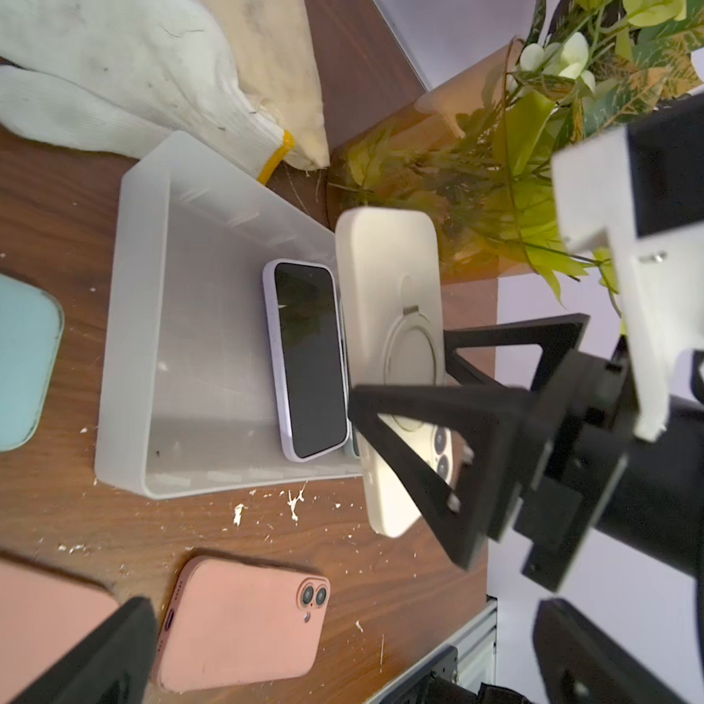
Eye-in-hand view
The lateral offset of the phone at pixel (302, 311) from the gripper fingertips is 1.2 inches left.
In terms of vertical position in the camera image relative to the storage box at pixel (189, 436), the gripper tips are further down.
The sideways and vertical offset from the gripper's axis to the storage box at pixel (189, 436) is 4.0 inches left and 2.6 inches down.
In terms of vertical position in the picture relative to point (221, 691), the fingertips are further up.
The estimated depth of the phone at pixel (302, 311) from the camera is 13.2 inches.
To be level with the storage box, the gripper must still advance 6.1 inches.
